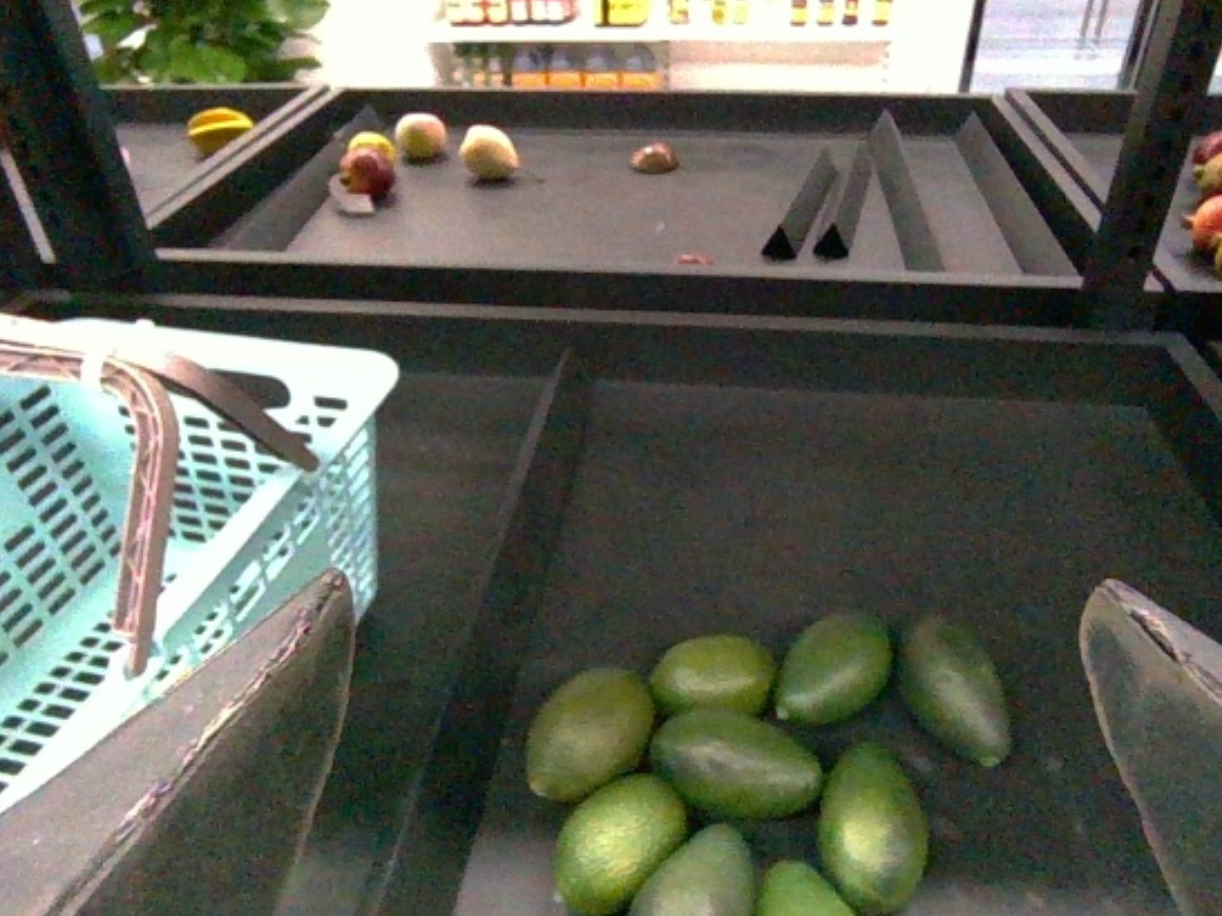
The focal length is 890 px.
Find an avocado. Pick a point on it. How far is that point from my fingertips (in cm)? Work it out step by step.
Where the fingertips would meet: pixel (713, 608), depth ≈ 10.0 cm
Avocado: pixel (729, 765), depth ≈ 50.4 cm
Forward = object depth − fingertip depth = 50.4 − 10.0 = 40.4 cm
Right of the fingertips ≈ 4.1 cm
Down from the fingertips ≈ 18.0 cm
Total distance = √(forward² + right² + down²) = √(40.4² + 4.1² + 18.0²) = 44.4 cm
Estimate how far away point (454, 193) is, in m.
1.335
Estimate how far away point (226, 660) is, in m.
0.081
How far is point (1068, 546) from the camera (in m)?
0.701
